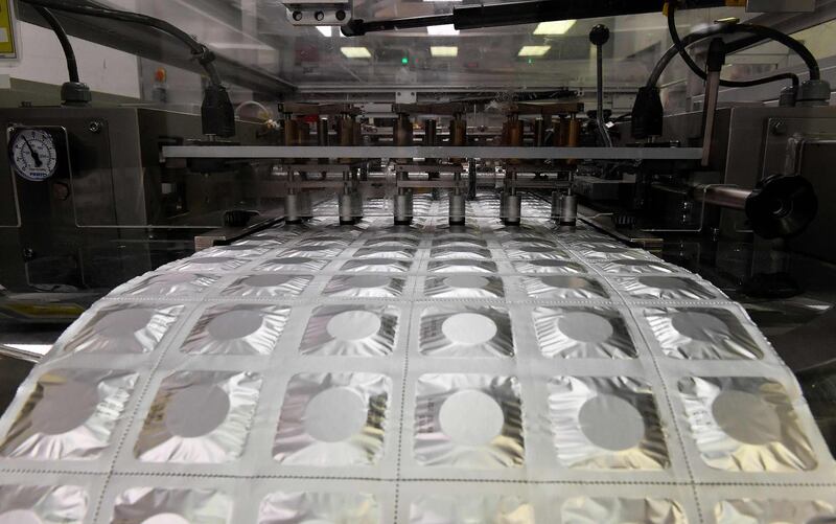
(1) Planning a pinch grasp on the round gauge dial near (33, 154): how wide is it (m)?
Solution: 0.054 m
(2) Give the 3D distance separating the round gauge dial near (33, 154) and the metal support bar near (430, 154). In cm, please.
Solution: 39.3 cm
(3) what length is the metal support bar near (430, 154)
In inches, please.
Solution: 21.0 in
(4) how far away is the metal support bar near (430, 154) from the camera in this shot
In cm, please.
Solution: 65.2 cm
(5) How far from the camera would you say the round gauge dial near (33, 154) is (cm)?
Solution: 65.5 cm
